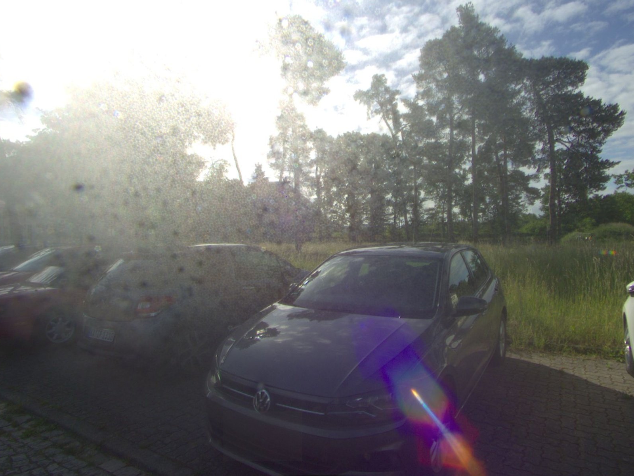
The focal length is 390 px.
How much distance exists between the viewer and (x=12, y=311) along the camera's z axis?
5.27 m

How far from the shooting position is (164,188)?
19079 millimetres

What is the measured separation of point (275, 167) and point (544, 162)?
38934 mm

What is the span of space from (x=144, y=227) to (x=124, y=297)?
1131 inches

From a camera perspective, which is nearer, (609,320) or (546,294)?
(609,320)

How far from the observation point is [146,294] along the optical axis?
4.13 metres

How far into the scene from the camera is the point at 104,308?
429 cm

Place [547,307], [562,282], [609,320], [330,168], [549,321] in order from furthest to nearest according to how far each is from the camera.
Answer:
[330,168], [562,282], [547,307], [549,321], [609,320]

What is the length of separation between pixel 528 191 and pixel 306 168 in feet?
101

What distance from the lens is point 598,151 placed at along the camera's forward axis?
127 feet

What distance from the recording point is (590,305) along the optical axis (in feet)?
20.5

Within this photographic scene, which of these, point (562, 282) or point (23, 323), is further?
point (562, 282)

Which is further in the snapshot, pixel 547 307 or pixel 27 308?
pixel 547 307

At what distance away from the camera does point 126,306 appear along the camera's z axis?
411 cm

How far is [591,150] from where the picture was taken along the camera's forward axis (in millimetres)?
39718

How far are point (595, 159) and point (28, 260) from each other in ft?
149

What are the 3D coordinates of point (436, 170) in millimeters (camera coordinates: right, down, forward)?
(16583, -9013, 54181)

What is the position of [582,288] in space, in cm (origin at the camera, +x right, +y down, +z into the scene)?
(517, 96, 752)

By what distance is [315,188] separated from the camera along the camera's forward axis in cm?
5936

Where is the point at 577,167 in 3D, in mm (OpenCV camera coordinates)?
(25665, -6646, 38264)

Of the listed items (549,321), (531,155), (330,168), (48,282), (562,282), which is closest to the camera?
(549,321)

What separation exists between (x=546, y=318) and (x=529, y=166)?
4337cm

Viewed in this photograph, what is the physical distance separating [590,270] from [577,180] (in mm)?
36691
